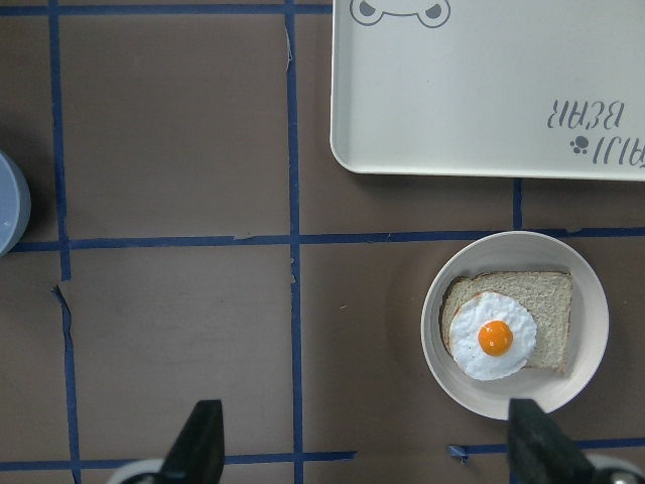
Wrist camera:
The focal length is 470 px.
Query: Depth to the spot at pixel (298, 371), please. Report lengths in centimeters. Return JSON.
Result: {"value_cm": 50.9}
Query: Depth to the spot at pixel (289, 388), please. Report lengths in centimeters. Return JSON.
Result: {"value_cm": 51.0}
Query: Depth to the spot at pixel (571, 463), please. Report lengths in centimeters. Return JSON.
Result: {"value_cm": 11.0}
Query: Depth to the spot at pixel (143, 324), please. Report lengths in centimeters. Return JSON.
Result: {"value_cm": 50.0}
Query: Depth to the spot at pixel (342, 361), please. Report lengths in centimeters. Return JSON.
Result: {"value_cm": 51.0}
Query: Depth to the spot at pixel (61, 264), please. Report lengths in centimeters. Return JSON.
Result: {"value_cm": 49.3}
